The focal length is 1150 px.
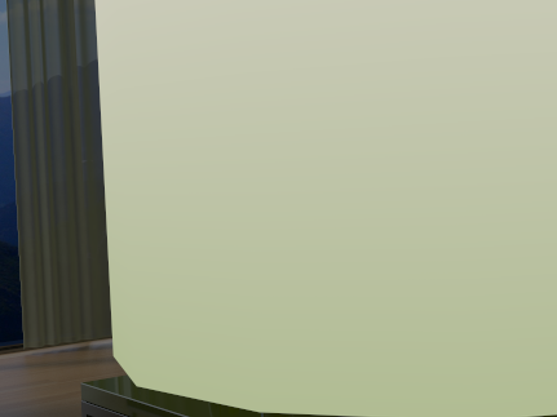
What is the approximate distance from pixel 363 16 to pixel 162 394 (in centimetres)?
252

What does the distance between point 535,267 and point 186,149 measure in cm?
12

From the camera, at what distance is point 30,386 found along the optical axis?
4.72 m

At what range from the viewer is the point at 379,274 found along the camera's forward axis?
0.36 m

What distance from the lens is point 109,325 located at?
5.75 meters

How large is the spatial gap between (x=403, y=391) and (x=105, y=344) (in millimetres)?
5447

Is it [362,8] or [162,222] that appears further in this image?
[162,222]

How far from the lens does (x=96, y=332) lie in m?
5.68

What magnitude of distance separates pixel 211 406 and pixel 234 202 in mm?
2329

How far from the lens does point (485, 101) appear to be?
355mm

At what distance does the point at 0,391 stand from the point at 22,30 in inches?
70.4

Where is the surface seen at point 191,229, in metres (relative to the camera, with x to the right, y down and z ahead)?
(-0.03, 0.01, 0.40)

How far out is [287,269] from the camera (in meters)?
0.37

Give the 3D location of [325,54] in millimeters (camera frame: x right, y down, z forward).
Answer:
(15, -49, 365)

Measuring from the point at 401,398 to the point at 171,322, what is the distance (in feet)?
0.30

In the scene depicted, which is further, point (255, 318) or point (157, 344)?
point (157, 344)

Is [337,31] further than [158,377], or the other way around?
[158,377]

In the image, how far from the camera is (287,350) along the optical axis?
14.8 inches

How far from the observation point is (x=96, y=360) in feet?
17.2

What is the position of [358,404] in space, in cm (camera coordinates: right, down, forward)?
(3, 6, 37)

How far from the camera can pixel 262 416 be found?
2.54 m
